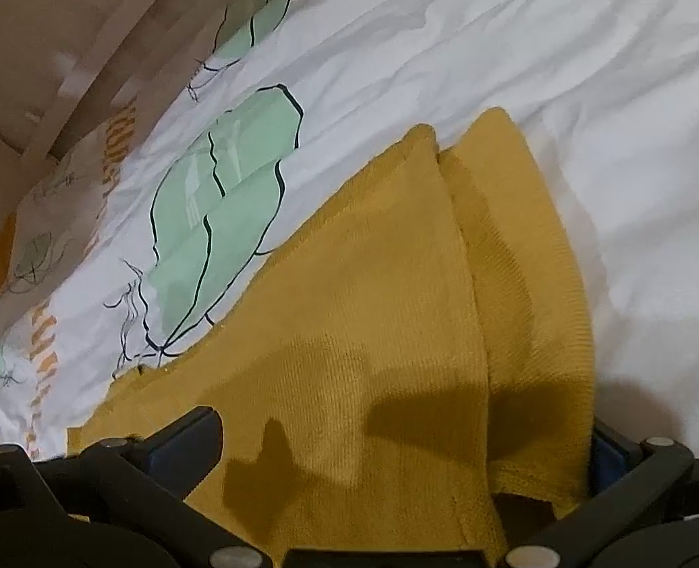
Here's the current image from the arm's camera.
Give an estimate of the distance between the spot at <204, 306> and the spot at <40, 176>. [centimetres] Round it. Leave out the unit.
120

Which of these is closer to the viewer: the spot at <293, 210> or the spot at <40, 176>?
spot at <293, 210>

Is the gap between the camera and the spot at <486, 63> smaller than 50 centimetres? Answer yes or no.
yes

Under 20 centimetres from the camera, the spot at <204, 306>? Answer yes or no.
no

